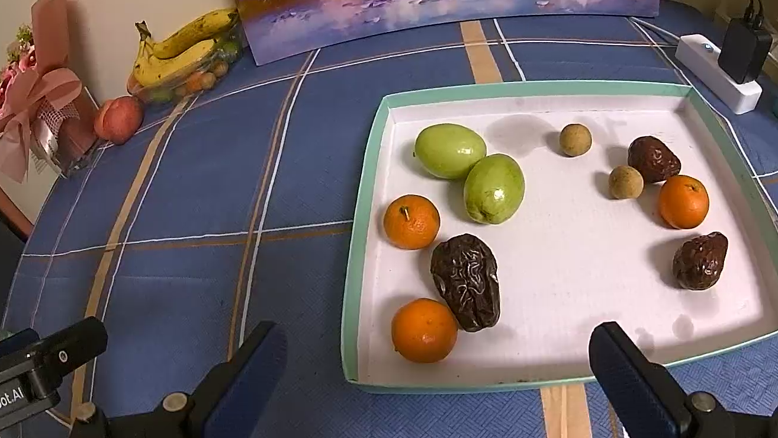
### Suppose a straight sweep across the picture passes the wrinkled brown fruit seen at (x=698, y=259) and then the dark wrinkled date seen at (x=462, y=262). Does it end on the left or right side?
Left.

### Counting items across the picture from one side, which side, right or left, should you count from for the dark wrinkled date to be counted after the wrinkled brown fruit seen at (x=698, y=259)?
Right.

### Which direction of camera yaw, right or left, would take the tray seen at (x=580, y=259) farther from the middle of the image?
Left.

